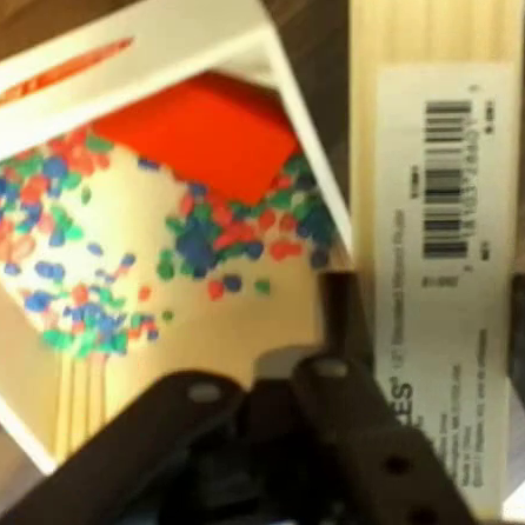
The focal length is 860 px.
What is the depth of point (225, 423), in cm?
11.3
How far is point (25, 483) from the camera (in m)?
0.392
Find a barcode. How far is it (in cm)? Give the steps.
Position in the image: (444, 213)
Edge pixels: (447, 258), (448, 100)
Span in pixels = sqrt((448 - 447)^2 + (258 - 100)^2) = 158 px
Physical span: about 3.0 cm
Distance from the camera = focal length * physical span / span in pixels = 860 * 3.0 / 158 = 16.3 cm
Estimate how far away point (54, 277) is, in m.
0.314
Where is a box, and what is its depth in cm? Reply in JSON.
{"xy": [67, 92], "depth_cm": 23.5}
